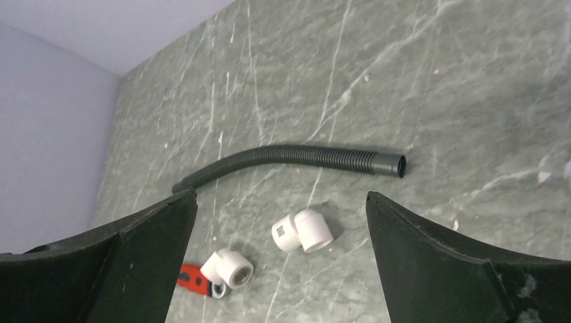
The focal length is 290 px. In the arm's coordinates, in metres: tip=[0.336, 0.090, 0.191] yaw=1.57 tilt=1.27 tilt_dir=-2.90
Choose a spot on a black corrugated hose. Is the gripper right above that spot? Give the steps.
Black corrugated hose: at (367, 161)
Where the gripper would land: (402, 224)
Error right in the picture ≈ -0.021 m
Error up in the picture ≈ 0.063 m
Picture right, in the arm's axes = (cos(yaw), sin(yaw)) = (cos(1.57), sin(1.57)) = (0.001, 1.000)
Picture up, in the arm's axes = (-sin(yaw), cos(yaw)) = (-1.000, 0.001)
Move = error right · picture right + error up · picture up = -0.021 · (0.001, 1.000) + 0.063 · (-1.000, 0.001) = (-0.063, -0.021) m
New position = tip + move = (0.336, 0.090) + (-0.063, -0.021) = (0.273, 0.069) m
Distance to move = √((-0.063)² + (-0.021)²) = 0.066 m
Lined up (within 0.02 m)? 0.066 ≥ 0.02, so no
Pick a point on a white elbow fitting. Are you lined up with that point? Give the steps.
White elbow fitting: at (300, 230)
Where the gripper would land: (402, 224)
Error right in the picture ≈ -0.097 m
Error up in the picture ≈ -0.002 m
Picture right, in the arm's axes = (cos(yaw), sin(yaw)) = (cos(1.57), sin(1.57)) = (0.001, 1.000)
Picture up, in the arm's axes = (-sin(yaw), cos(yaw)) = (-1.000, 0.001)
Move = error right · picture right + error up · picture up = -0.097 · (0.001, 1.000) + (-0.002) · (-1.000, 0.001) = (0.002, -0.097) m
New position = tip + move = (0.336, 0.090) + (0.002, -0.097) = (0.338, -0.007) m
Distance to move = √(0.002² + (-0.097)²) = 0.097 m
Lined up (within 0.02 m)? 0.097 ≥ 0.02, so no
